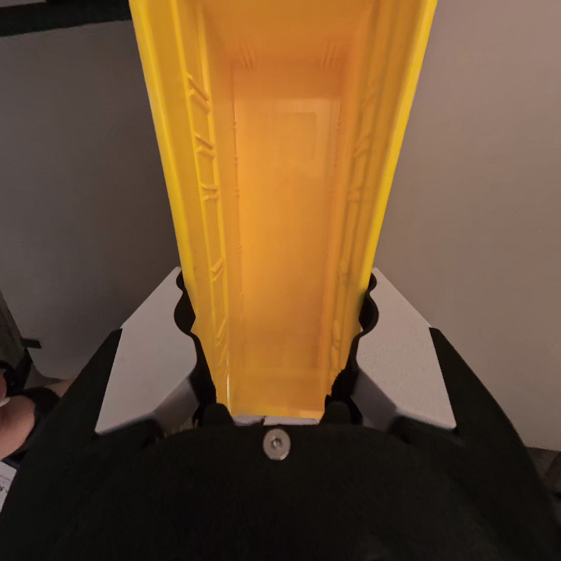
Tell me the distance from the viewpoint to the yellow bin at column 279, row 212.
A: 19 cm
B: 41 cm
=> A
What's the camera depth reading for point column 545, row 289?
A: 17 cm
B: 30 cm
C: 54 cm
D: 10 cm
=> B
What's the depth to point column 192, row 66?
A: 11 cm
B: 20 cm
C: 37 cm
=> A
